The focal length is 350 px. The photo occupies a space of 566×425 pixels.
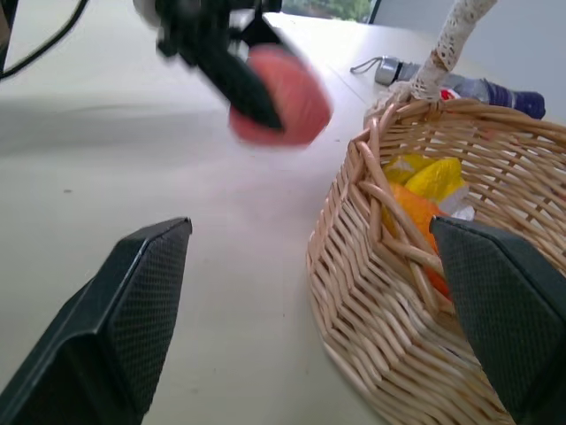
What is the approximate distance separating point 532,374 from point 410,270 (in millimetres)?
68

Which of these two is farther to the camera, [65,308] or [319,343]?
[319,343]

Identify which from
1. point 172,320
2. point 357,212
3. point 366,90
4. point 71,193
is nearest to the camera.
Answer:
point 172,320

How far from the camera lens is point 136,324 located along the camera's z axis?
65 mm

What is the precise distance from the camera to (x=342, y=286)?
0.17 meters

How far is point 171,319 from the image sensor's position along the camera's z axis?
84mm

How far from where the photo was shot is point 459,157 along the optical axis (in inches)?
10.23

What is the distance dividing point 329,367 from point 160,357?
134 mm

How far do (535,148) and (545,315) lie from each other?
9.23 inches

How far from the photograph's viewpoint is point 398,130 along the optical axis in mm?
233

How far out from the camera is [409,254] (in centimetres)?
12.7

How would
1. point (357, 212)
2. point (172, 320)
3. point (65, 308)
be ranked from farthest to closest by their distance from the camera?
1. point (357, 212)
2. point (172, 320)
3. point (65, 308)

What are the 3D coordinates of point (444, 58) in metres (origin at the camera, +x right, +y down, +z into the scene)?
(0.098, -0.091, 0.205)

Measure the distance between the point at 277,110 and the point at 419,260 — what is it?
4.49 inches

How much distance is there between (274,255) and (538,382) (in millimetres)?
178

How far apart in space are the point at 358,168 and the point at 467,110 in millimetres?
131

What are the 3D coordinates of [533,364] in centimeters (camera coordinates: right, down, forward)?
(4.5, 2.7, 6.1)

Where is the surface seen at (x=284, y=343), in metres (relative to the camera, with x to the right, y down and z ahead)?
(0.003, 0.072, 0.192)

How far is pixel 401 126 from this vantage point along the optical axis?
0.23 meters

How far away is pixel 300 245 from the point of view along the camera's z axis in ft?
0.80

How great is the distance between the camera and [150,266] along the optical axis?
7.1 cm

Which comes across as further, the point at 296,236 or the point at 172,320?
the point at 296,236

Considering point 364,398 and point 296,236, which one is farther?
point 296,236
